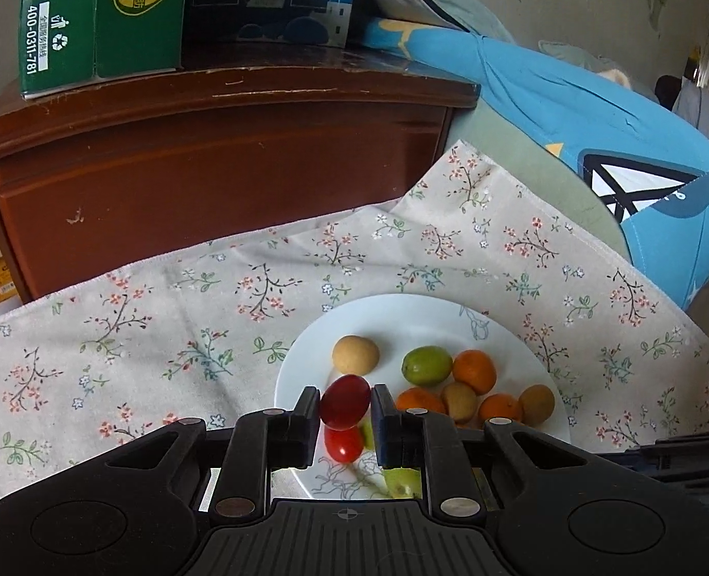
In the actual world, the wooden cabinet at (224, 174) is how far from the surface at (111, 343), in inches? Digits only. 6.3
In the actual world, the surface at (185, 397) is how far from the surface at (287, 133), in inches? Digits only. 8.7
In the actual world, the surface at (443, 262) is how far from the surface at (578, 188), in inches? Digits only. 6.2
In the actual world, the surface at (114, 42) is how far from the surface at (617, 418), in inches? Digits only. 18.5
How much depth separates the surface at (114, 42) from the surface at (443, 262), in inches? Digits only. 8.6
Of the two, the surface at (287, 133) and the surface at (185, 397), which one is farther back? surface at (287, 133)
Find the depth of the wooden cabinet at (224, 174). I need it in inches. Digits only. 11.6
